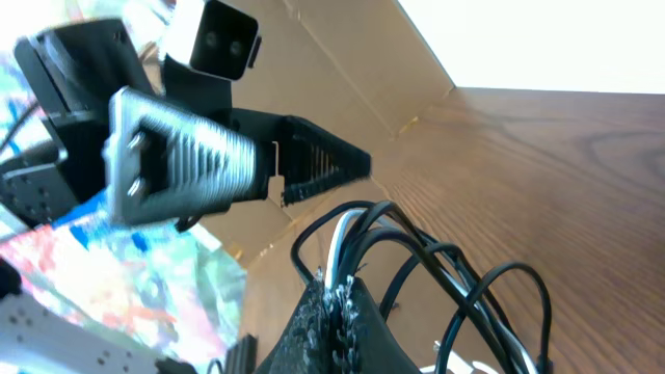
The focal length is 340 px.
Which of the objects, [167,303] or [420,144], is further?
[167,303]

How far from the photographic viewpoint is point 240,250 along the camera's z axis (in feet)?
3.30

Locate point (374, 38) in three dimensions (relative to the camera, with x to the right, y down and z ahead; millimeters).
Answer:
(118, -381, 878)

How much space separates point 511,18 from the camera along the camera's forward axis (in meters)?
0.57

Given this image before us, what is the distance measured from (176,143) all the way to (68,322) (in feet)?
1.38

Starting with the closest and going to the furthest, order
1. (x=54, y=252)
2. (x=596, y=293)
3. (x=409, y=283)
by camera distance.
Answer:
(x=596, y=293) < (x=409, y=283) < (x=54, y=252)

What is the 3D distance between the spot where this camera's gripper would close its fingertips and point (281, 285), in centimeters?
71.1

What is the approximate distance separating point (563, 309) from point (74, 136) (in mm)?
447

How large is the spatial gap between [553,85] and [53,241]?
125.7cm

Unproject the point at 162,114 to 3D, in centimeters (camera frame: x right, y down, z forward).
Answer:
(-7.3, -3.1, 14.8)

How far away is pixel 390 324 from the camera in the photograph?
18.17 inches

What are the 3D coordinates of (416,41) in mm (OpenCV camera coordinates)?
(231, -383, 894)

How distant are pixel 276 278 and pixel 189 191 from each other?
707 millimetres

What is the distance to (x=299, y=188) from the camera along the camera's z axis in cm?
24.0

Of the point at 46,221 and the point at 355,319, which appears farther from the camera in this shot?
the point at 46,221

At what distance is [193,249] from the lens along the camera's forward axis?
989mm

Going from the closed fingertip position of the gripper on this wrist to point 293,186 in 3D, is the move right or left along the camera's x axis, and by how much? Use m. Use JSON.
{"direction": "left", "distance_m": 0.025}

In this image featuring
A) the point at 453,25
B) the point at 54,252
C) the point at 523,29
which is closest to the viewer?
the point at 523,29

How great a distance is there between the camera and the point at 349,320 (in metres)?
0.07

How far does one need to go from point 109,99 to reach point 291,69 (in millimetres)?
693

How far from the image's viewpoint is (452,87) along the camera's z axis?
94.2cm

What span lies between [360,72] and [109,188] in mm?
824

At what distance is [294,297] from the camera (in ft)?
2.26

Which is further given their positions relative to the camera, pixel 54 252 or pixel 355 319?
pixel 54 252

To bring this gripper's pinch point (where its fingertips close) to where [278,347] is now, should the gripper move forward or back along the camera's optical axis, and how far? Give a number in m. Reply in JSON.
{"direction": "back", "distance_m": 0.034}

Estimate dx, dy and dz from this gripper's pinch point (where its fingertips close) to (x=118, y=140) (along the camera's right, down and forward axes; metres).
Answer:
(-0.093, -0.055, 0.054)

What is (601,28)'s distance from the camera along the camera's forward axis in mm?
444
